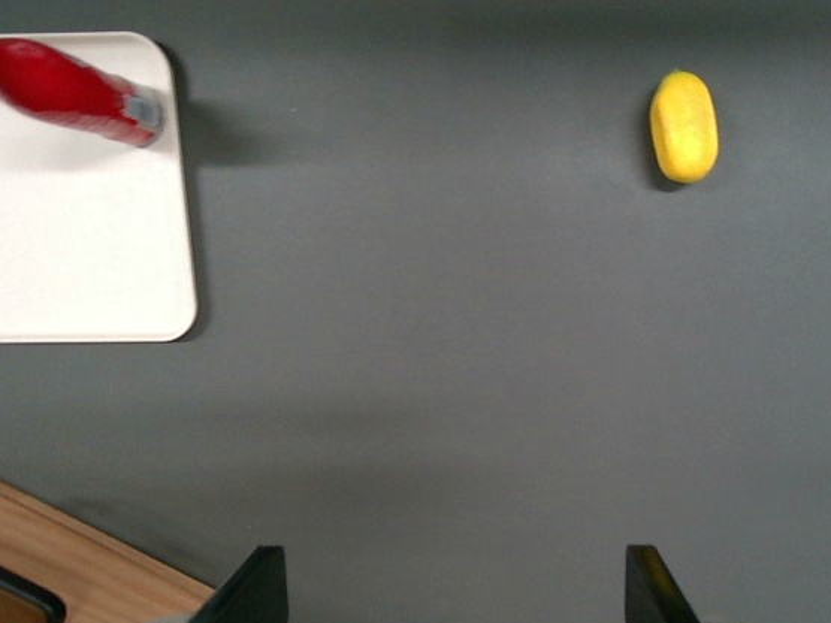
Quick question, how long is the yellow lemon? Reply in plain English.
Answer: At full length, the yellow lemon measures close to 89 mm.
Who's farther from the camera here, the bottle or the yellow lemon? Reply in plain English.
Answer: Of the two, the bottle and the yellow lemon, the farther is the yellow lemon.
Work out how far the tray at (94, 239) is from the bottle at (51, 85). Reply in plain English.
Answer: Measured point to point, the tray at (94, 239) and the bottle at (51, 85) are 173 mm apart.
